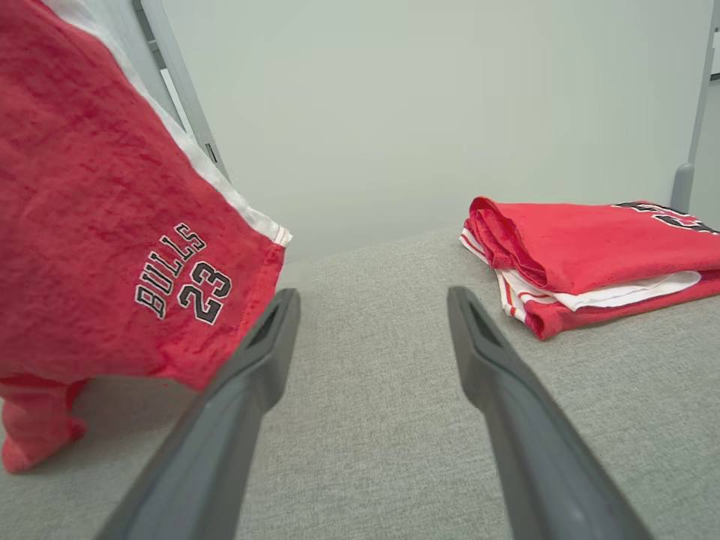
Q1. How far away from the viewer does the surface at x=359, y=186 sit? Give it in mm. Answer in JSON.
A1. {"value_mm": 734}

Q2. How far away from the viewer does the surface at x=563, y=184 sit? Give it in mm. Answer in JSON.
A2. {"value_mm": 768}

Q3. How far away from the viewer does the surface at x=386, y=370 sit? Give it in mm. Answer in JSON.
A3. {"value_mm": 266}

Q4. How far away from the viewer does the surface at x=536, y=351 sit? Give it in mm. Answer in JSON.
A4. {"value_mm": 255}

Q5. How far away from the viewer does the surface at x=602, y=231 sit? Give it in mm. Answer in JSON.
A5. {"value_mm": 317}

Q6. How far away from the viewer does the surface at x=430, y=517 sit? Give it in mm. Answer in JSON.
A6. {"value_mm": 182}

